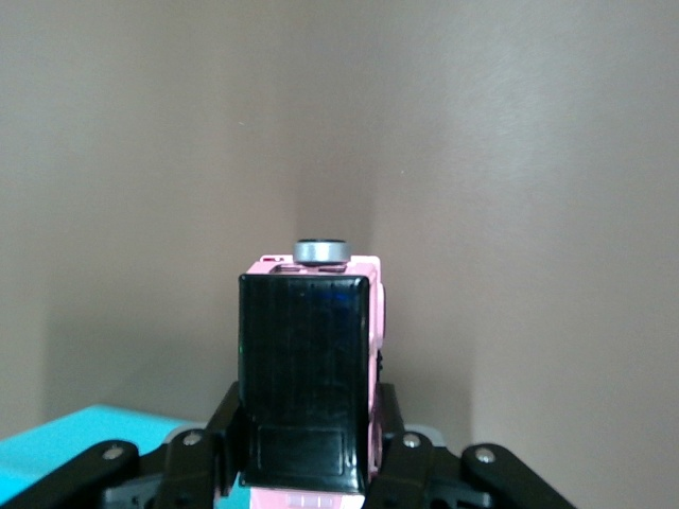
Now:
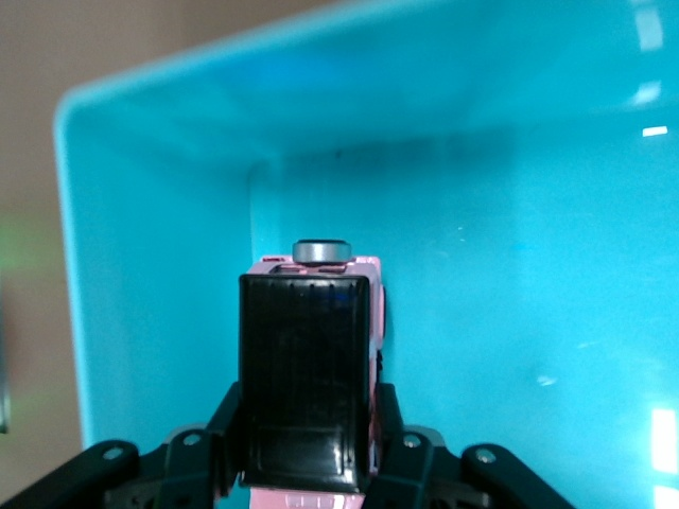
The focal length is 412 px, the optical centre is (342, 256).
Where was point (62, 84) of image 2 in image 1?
out of view
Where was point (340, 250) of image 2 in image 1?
moved
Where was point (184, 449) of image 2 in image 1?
on the gripper
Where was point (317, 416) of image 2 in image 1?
moved
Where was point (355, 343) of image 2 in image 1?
moved
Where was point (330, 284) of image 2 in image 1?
moved
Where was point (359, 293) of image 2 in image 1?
moved
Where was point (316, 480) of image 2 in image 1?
moved
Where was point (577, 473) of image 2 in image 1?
out of view
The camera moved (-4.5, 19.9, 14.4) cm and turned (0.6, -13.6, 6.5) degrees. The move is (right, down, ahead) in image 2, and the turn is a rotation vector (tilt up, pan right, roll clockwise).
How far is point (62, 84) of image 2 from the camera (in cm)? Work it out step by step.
In image 1: out of view, so can't triangulate
Estimated depth: about 27.6 cm
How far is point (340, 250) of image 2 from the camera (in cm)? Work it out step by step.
In image 1: it moved, so can't triangulate
Estimated depth: about 14.6 cm
